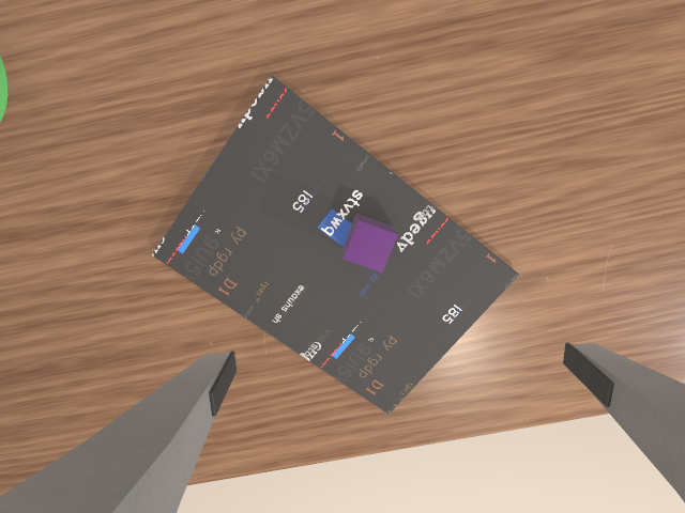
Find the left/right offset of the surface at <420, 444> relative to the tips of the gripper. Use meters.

I'd say 0.044 m right.

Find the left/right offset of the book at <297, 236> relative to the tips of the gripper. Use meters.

I'd say 0.046 m left.

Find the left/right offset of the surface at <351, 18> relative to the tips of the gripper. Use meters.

I'd say 0.011 m left.

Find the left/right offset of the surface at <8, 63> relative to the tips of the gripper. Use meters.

I'd say 0.217 m left.

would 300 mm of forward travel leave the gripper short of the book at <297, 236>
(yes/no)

No

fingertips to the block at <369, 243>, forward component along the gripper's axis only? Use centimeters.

About 12.5 cm along the axis.

